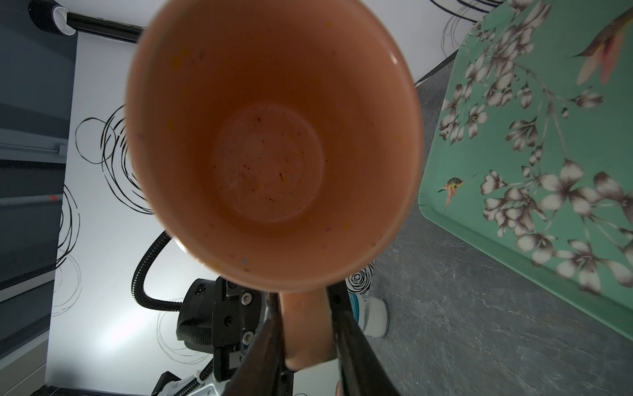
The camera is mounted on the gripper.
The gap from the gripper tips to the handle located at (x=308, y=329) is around 18 mm.
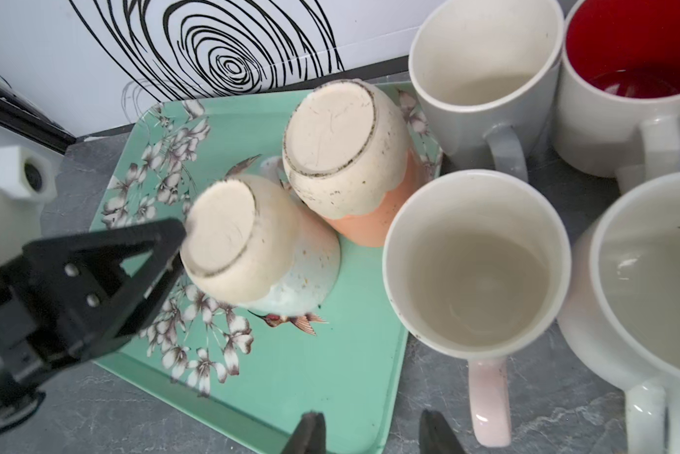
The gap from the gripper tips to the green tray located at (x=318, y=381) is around 181 mm.
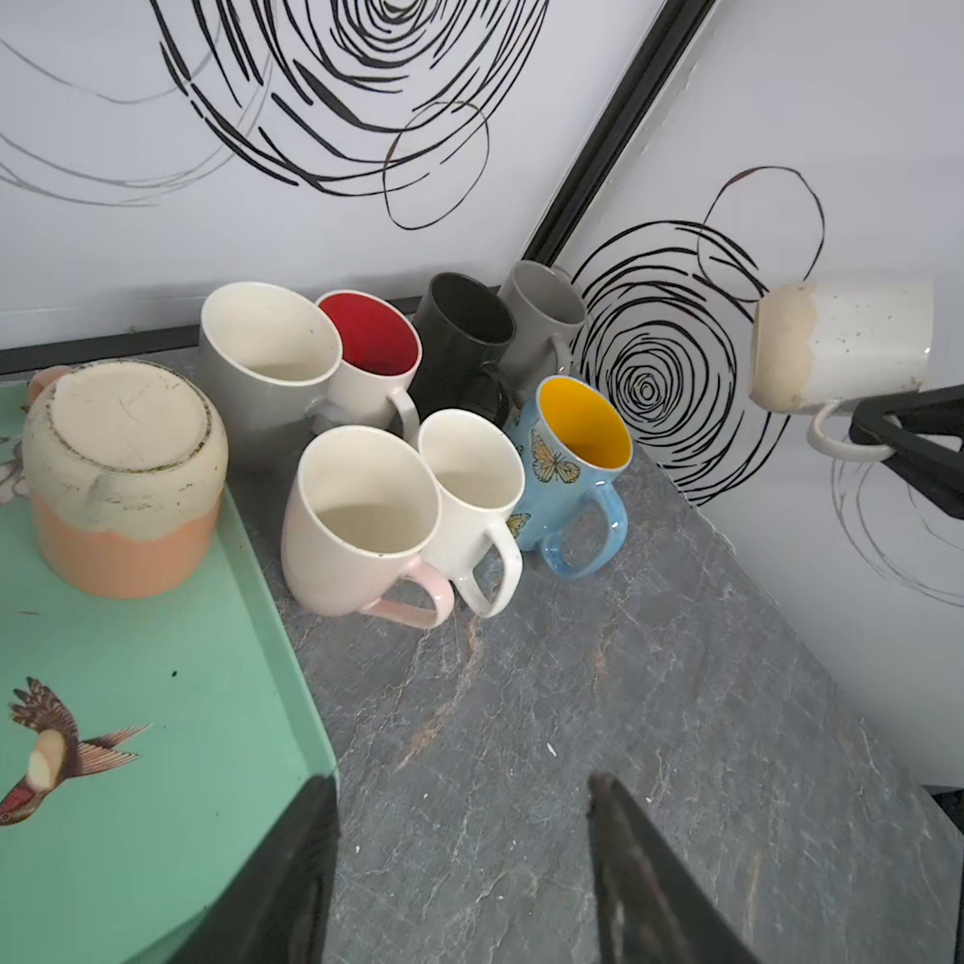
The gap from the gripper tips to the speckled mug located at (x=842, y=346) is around 348 mm.
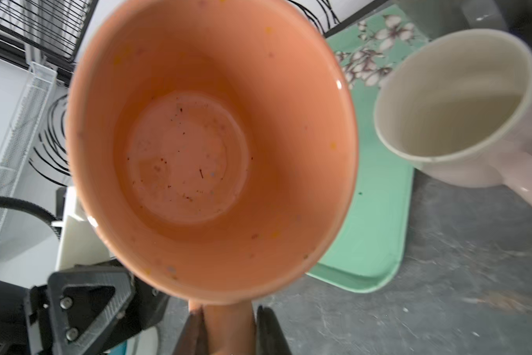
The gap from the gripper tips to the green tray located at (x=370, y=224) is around 231 mm.
